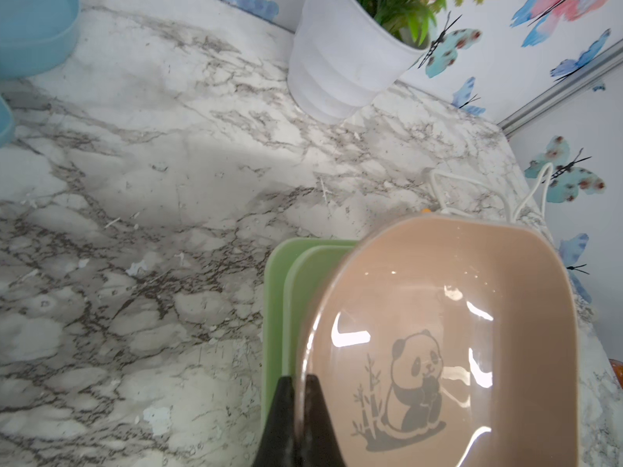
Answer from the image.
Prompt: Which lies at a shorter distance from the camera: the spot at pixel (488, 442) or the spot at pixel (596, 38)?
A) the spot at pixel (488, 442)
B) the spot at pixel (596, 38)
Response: A) the spot at pixel (488, 442)

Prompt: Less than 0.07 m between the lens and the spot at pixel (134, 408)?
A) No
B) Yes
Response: A) No

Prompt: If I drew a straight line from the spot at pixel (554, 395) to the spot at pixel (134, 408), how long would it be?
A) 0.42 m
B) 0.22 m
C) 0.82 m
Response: B) 0.22 m

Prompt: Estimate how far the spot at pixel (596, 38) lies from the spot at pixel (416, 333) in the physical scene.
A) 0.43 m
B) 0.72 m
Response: B) 0.72 m

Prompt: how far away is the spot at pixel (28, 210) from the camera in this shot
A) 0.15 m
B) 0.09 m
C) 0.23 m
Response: A) 0.15 m

